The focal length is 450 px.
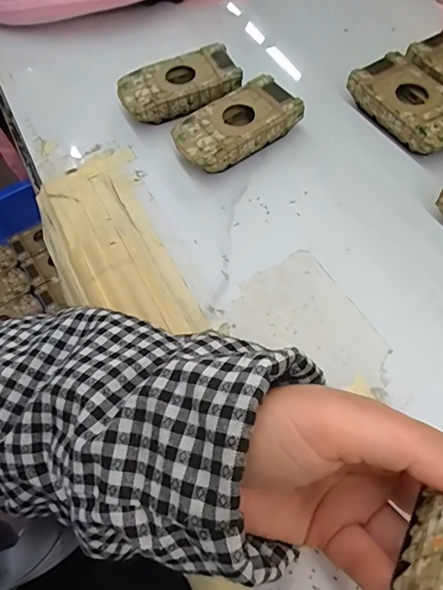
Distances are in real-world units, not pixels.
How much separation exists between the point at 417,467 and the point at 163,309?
18.2 cm

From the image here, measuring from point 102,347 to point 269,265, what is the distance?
0.131 meters

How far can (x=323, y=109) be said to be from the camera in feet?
1.234

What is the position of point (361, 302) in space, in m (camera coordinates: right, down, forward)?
(0.090, 0.005, 0.290)

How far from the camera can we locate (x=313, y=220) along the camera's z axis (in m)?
0.322

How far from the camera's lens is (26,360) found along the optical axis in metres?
0.241

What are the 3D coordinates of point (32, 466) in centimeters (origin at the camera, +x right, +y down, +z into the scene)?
(-9.0, 8.1, 21.4)

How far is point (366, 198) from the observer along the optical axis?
0.327 meters

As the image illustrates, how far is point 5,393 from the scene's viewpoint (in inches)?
9.14

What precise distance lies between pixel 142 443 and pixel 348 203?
0.752 ft

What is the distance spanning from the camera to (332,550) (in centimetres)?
18.3

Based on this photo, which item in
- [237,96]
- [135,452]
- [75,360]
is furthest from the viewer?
[237,96]

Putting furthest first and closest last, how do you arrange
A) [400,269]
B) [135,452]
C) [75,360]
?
[400,269]
[75,360]
[135,452]

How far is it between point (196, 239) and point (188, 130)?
0.284ft

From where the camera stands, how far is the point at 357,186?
332 mm

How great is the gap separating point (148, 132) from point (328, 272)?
0.192m

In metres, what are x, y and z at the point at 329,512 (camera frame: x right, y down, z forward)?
(0.046, 0.092, 0.191)

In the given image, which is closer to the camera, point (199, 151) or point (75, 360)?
point (75, 360)

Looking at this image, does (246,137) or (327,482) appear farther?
(246,137)

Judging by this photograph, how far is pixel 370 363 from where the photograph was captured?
0.885 feet

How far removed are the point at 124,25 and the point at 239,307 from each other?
362 millimetres

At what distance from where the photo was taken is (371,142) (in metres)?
0.351

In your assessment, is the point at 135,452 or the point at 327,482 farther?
the point at 327,482
